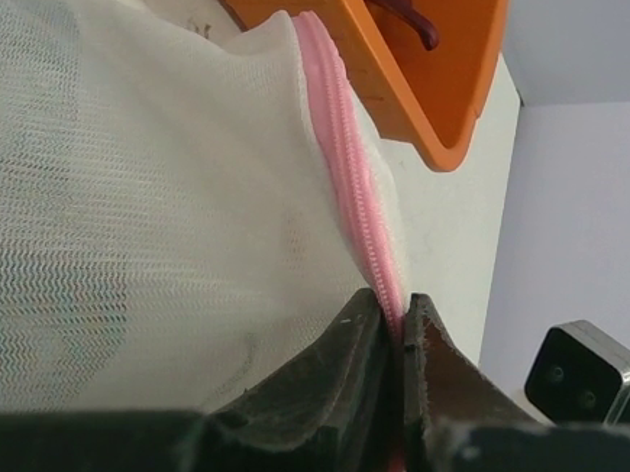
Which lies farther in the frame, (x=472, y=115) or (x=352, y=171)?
(x=472, y=115)

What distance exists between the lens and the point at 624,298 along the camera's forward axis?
0.759 m

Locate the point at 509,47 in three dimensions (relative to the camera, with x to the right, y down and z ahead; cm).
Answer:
(28.0, -27.4, 87.2)

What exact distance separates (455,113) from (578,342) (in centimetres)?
22.8

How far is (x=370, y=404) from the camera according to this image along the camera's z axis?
94 mm

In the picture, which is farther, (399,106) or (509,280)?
(509,280)

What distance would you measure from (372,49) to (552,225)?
0.648 metres

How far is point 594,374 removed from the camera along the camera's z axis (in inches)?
10.03

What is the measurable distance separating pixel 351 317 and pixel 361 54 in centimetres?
23.8

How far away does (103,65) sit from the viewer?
25.0 centimetres

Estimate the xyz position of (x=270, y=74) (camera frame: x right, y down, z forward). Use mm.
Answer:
(-10, -39, 154)

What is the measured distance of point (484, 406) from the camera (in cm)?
7.7

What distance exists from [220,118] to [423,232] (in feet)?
1.592

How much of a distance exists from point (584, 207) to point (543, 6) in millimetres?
291

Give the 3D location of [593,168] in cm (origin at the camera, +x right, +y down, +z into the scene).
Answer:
(41.6, -10.1, 88.7)

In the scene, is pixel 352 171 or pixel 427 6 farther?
pixel 427 6

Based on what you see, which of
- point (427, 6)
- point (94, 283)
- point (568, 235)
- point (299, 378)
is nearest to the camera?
point (299, 378)

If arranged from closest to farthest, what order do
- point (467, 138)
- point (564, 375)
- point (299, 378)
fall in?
point (299, 378) → point (564, 375) → point (467, 138)

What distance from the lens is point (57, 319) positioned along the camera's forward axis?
223mm

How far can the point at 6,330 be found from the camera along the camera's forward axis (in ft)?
0.711

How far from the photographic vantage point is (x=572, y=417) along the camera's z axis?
265 millimetres

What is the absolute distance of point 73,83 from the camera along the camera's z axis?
24.1 centimetres

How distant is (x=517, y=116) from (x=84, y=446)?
964 mm
